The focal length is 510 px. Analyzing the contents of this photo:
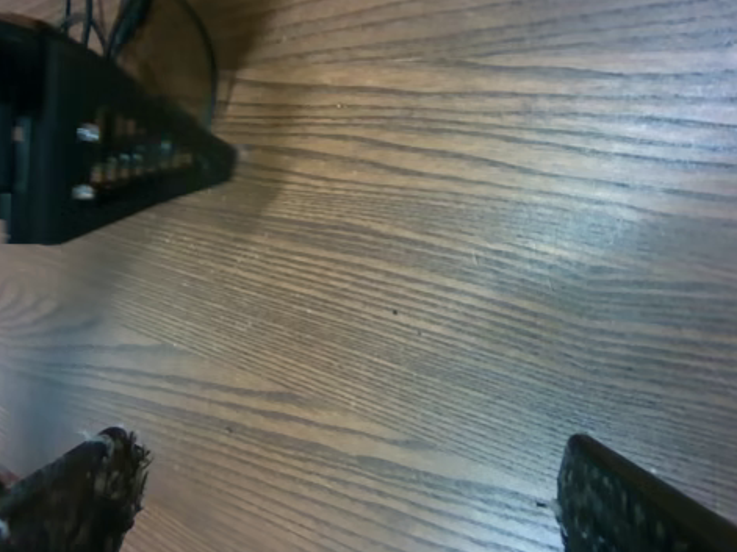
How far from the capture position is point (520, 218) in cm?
19.4

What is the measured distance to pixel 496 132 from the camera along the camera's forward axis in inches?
7.68

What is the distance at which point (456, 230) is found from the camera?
20.8 centimetres

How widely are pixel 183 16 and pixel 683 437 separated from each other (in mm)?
305

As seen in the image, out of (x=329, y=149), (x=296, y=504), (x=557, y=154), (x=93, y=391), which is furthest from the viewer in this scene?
(x=93, y=391)

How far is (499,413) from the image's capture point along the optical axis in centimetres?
20.8

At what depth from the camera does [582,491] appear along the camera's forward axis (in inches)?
3.44

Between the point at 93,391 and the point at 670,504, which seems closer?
the point at 670,504

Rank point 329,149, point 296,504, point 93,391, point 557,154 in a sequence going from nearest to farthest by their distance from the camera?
point 557,154 < point 329,149 < point 296,504 < point 93,391

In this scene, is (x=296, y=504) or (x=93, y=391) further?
(x=93, y=391)

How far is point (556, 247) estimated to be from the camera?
18.9cm

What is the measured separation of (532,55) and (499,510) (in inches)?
7.12

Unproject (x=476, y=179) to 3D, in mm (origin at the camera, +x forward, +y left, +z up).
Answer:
(201, -43, 38)

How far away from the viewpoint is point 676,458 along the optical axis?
0.176 m

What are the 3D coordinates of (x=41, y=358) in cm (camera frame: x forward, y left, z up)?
(40.6, 26.7, -6.8)

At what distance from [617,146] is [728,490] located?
120mm

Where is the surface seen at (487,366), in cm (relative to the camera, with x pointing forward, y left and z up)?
(20.8, -4.8, -3.7)

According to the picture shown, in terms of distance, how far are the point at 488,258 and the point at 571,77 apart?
7.2 centimetres

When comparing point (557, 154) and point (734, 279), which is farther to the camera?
point (557, 154)

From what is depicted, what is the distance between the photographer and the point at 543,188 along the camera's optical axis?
0.619ft

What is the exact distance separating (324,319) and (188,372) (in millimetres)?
114

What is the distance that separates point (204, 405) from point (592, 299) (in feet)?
0.747

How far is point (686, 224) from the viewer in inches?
6.56
